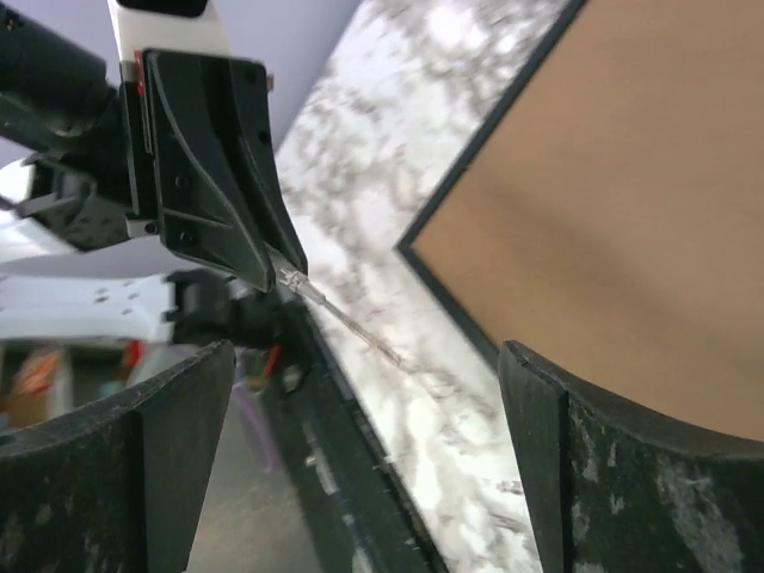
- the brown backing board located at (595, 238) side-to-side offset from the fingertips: Right: 157 mm.
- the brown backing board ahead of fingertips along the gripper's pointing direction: 162 mm.
